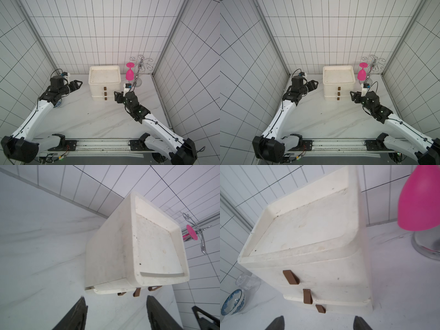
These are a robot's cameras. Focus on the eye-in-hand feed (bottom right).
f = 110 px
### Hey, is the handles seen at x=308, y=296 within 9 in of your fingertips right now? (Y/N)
Y

